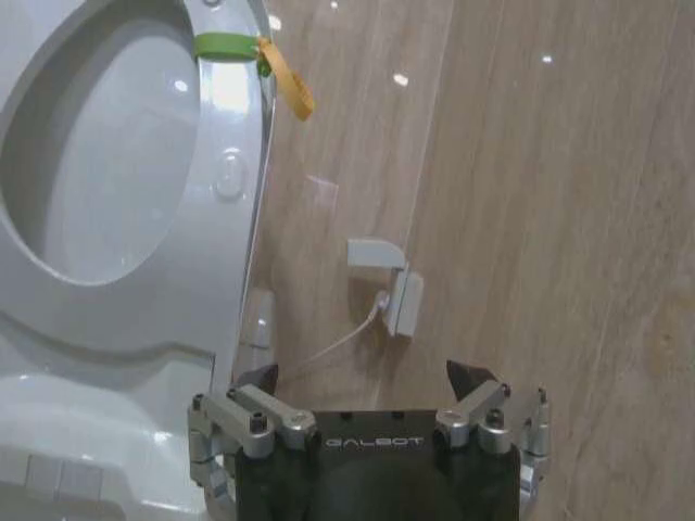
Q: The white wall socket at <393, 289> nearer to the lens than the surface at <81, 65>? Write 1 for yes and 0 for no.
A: 0
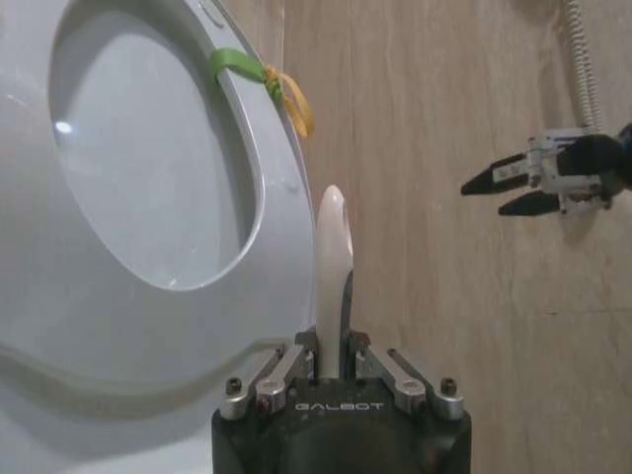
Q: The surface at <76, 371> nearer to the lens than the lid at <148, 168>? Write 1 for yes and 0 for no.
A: 1
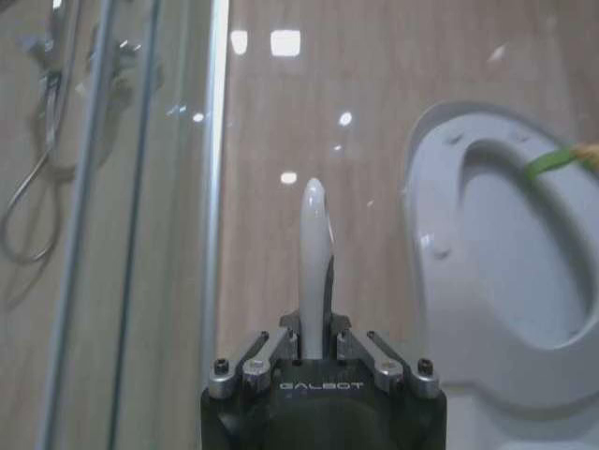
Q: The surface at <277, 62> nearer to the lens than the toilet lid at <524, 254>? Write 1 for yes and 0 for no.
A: 0
